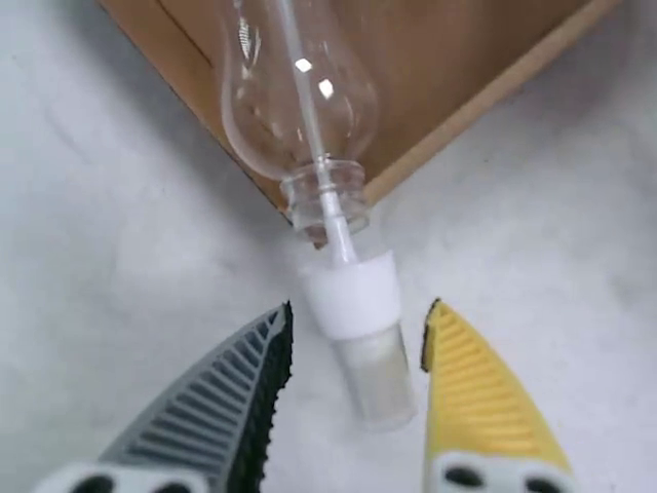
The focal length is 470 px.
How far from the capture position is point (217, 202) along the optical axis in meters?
0.168

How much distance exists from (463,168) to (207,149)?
0.088 metres

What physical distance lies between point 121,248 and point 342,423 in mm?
108

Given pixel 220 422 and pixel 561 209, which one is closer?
pixel 220 422

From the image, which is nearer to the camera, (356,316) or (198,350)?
(356,316)

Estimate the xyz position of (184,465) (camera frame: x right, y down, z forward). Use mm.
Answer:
(-23, 37, 78)

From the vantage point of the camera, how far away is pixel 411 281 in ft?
0.541

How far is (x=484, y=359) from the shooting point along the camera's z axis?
0.341 feet

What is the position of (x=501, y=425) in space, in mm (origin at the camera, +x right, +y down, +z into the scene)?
(33, 34, 86)

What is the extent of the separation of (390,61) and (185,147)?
2.99 inches

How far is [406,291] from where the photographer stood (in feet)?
0.545

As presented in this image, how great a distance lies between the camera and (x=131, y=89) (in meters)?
0.163

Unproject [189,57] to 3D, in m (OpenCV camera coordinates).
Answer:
(-0.042, -0.059, 0.150)

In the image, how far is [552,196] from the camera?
6.09 inches

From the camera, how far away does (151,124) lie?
0.540 feet

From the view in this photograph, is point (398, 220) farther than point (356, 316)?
Yes

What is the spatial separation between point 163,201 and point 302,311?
0.065 metres

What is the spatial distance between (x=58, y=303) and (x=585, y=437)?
0.677 feet

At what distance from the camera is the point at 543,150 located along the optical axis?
0.152 metres

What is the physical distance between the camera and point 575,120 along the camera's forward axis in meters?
0.149

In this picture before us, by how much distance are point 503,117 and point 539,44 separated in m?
0.023
